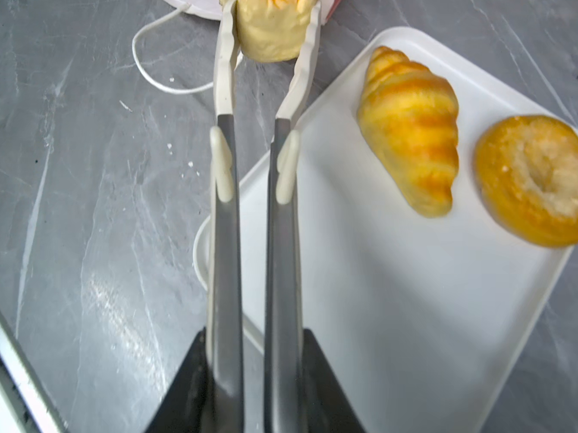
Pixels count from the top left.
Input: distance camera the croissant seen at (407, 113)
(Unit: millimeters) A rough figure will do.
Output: Approximately 225mm
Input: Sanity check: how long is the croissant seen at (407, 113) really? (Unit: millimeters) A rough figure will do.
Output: Approximately 113mm
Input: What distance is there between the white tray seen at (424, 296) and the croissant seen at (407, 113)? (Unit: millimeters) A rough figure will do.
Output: Approximately 131mm
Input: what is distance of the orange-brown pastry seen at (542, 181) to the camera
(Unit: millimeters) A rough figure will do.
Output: Approximately 220mm
